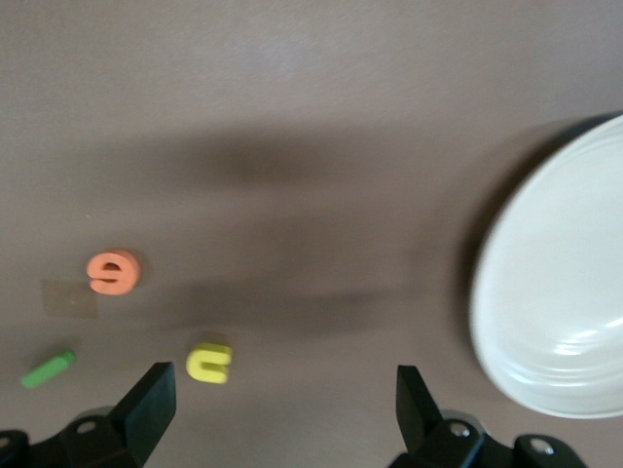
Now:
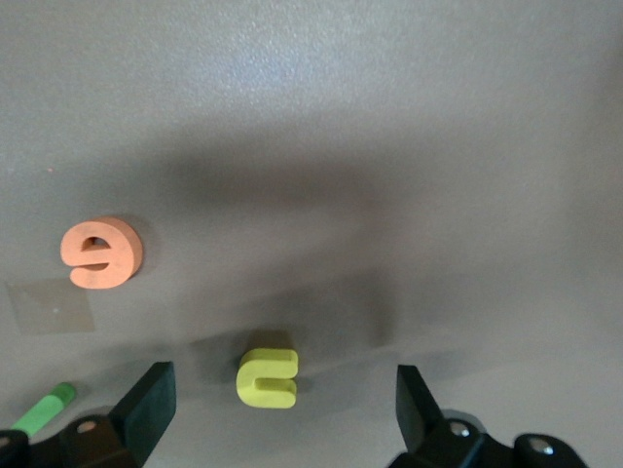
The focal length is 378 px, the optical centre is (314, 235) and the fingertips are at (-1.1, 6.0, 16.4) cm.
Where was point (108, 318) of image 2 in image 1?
[108, 312]
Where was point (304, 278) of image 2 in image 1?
[248, 295]
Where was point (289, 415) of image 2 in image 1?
[220, 388]
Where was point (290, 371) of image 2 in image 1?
[224, 360]
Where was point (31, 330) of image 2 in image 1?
[52, 312]
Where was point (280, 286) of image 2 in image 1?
[231, 301]
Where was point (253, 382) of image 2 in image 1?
[198, 364]
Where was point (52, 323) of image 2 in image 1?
[67, 310]
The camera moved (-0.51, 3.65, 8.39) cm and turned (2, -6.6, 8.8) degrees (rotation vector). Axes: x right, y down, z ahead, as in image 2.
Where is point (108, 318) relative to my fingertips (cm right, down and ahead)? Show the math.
In image 1: (108, 312)
Lens distortion: small
Without the rotation = (108, 312) rotated by (-2, 6.6, -8.8) degrees = (174, 348)
Disparity in x = 174 - 108 = 66 px
Pixels from centre = 174 - 314 = -140 px
Depth = (focal length * move right - pixels from centre * move ahead) / disparity = (378 * (-0.51) - (-140) * 8.39) / 66 = (-192.78 - (-1174.6)) / 66 = 981.82 / 66 = 14.9 cm
Right of the camera = (x - centre x) * depth / focal length = (108 - 314) * 14.9 / 378 = -8.1 cm
Down from the camera = (y - centre y) * depth / focal length = (318 - 235) * 14.9 / 378 = 3.3 cm
Offset = (right, down, depth) - fingertips = (-8.1, 3.3, 14.9) - (-1.1, 6.0, 16.4) = (-7.0, -2.7, -1.5) cm
Between the fingers? no
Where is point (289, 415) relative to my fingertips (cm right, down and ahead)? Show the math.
In image 1: (220, 388)
Lens distortion: small
Without the rotation = (220, 388) rotated by (-2, 6.6, -8.8) degrees = (289, 410)
Disparity in y = 410 - 415 = -5 px, too small to triangulate
Depth: about 16.3 cm
Right of the camera = (x - centre x) * depth / focal length = (289 - 314) * 16.3 / 378 = -1.1 cm
Down from the camera = (y - centre y) * depth / focal length = (415 - 235) * 16.3 / 378 = 7.8 cm
Offset = (right, down, depth) - fingertips = (-1.1, 7.8, 16.3) - (-1.1, 6.0, 16.4) = (0.0, 1.8, -0.1) cm
Between the fingers? no
